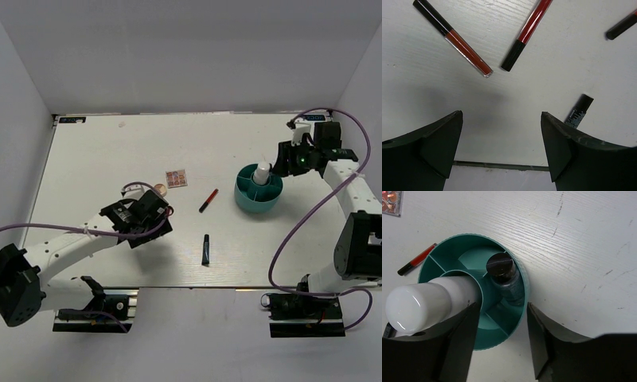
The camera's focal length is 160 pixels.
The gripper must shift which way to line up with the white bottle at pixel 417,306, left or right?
left
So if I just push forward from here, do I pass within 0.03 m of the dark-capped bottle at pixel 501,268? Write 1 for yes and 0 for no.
1
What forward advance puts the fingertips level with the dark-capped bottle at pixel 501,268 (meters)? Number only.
0.035
